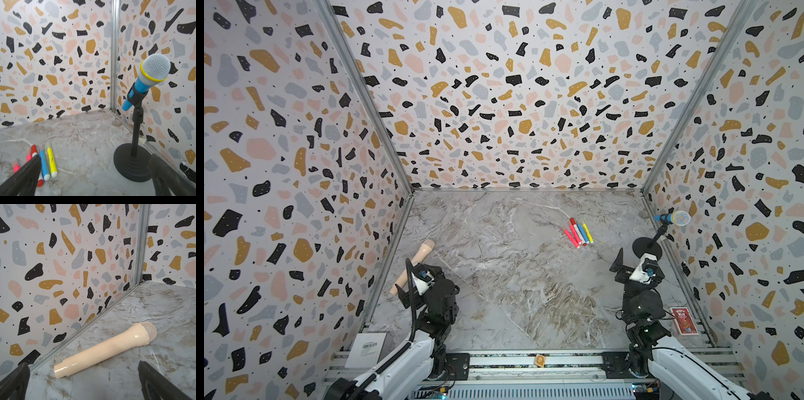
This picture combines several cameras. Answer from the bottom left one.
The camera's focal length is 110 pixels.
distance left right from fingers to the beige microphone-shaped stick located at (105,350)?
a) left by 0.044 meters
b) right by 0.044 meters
b
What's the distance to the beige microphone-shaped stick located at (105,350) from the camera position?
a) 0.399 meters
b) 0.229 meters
b
